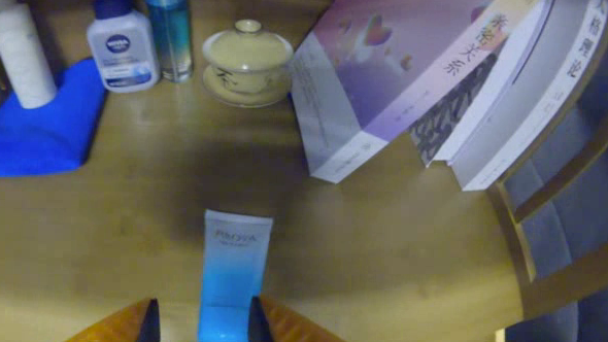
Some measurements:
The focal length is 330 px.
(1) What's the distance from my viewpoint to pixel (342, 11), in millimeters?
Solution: The camera is 248 millimeters from pixel (342, 11).
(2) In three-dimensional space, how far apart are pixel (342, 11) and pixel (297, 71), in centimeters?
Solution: Roughly 8.0 centimeters in a straight line.
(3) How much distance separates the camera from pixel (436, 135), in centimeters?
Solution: It's 27.3 centimeters away.
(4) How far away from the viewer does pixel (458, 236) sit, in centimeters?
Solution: Roughly 24.8 centimeters from the viewpoint.
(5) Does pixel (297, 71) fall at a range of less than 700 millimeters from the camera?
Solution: yes
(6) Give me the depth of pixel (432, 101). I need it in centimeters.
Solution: Around 19.1 centimeters.
